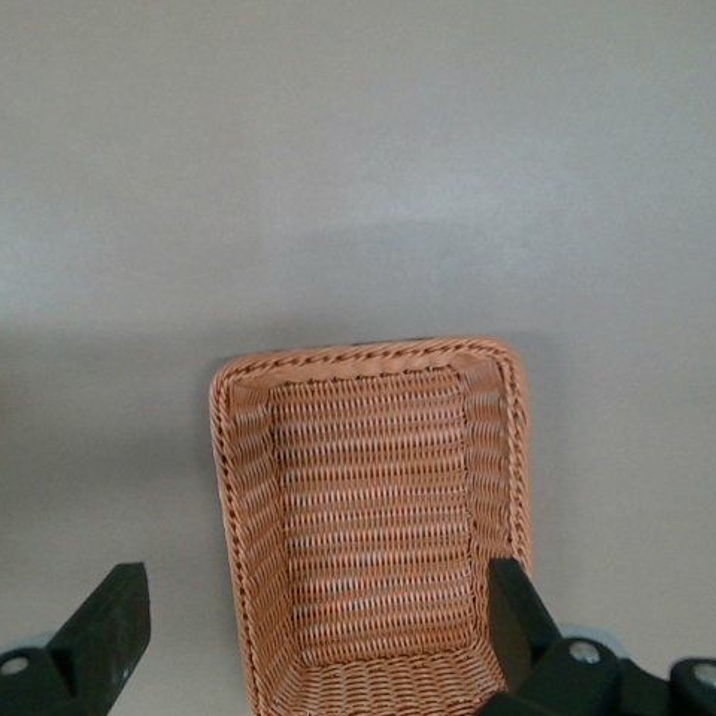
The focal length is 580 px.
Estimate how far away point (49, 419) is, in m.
0.508
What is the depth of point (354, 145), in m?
0.471
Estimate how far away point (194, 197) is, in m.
0.478
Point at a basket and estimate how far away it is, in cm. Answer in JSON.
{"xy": [372, 461], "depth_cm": 50.8}
